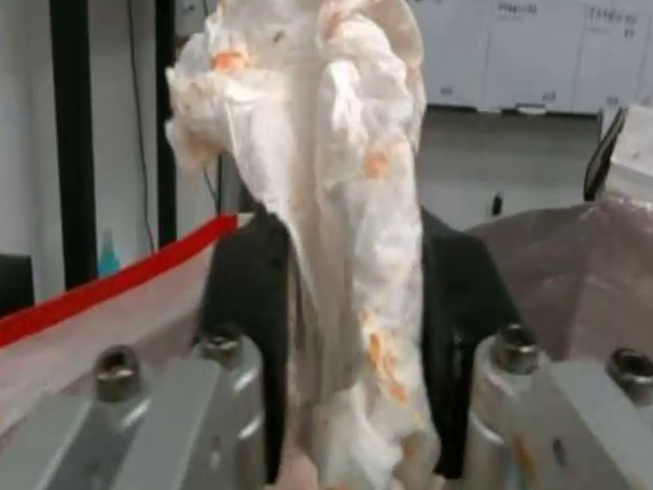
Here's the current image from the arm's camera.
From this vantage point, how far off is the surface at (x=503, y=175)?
2.89 meters
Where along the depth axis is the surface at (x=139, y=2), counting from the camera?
1.14 meters
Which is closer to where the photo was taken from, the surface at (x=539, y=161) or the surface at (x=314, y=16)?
The surface at (x=314, y=16)
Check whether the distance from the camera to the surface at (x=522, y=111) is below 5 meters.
Yep
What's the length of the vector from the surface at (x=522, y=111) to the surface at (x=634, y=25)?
0.62 meters
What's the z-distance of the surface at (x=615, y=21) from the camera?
2.60 meters
